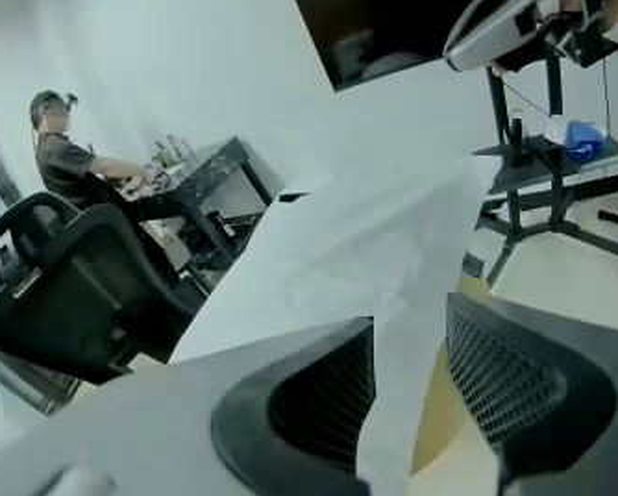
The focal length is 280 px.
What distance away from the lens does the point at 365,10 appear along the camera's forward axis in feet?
1.697

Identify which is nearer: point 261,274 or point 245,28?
point 261,274

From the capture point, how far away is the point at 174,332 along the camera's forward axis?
3.082 ft

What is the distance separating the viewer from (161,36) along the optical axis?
127.9 cm

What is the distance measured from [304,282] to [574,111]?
129.2 cm

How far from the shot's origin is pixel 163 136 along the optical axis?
1.837 meters

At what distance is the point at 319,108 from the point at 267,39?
404 mm

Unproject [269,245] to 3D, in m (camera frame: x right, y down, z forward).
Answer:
(-0.060, -0.003, 0.444)

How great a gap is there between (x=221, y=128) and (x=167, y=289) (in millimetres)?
1066

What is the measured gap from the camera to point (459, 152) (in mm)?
1111

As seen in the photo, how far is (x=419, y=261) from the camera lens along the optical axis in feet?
1.085

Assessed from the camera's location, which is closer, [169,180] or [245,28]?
[245,28]

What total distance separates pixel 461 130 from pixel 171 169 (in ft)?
5.649

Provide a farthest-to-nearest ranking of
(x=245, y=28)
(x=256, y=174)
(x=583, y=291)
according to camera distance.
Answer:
(x=256, y=174) → (x=245, y=28) → (x=583, y=291)

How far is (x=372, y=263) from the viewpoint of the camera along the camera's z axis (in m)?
0.343

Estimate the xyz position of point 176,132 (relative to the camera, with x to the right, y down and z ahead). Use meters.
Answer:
(-0.901, -0.690, 1.757)

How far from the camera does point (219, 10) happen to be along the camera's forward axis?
41.52 inches

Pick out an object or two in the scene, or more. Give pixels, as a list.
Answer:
- cloth (398, 348)
